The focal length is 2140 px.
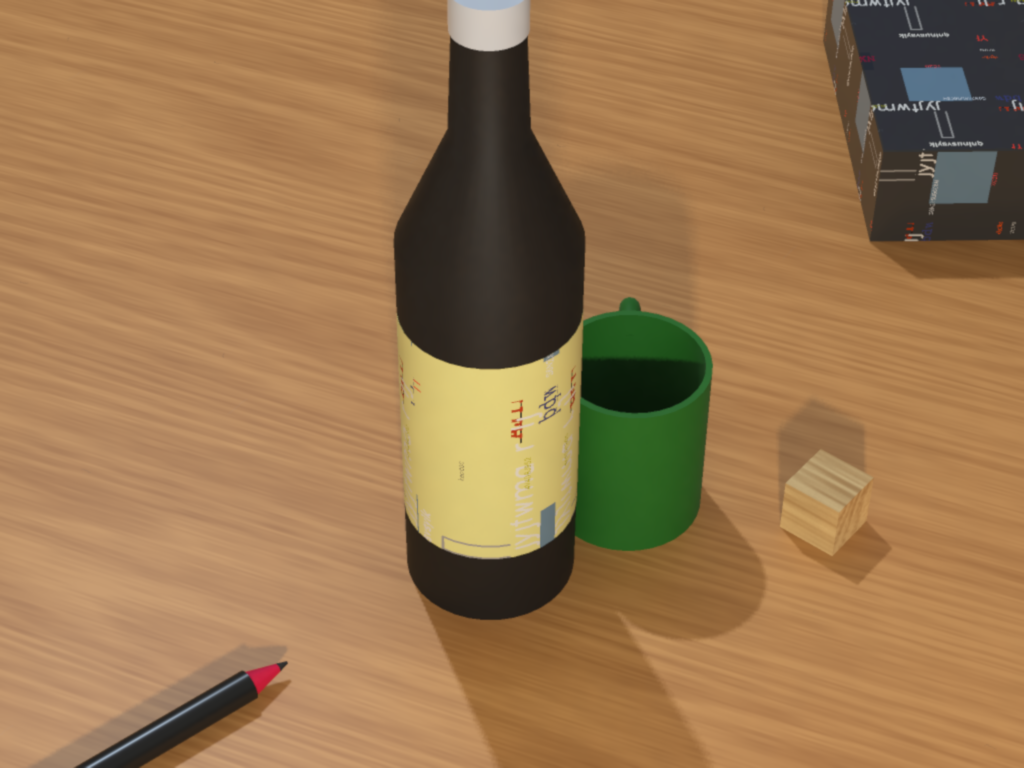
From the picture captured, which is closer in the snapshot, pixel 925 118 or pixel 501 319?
pixel 501 319

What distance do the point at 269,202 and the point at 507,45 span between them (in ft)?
1.36

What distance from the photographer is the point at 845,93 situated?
1.21 m

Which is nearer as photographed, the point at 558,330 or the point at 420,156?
the point at 558,330

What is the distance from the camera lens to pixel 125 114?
4.011 feet

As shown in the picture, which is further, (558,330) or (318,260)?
(318,260)

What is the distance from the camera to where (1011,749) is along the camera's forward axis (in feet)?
2.94

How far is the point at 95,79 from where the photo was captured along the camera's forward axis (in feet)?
4.09

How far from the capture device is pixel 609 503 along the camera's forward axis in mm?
957

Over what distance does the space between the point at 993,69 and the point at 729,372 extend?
0.786 feet

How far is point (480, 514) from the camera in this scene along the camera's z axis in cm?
90.0

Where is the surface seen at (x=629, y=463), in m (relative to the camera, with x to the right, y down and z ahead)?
(0.051, 0.035, 0.938)

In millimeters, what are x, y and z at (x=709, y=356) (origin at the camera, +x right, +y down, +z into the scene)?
(87, -12, 949)

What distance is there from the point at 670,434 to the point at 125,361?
29.8cm

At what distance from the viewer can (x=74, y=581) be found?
3.154 feet

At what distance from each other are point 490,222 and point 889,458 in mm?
299

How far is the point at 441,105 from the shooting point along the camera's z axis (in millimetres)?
1231
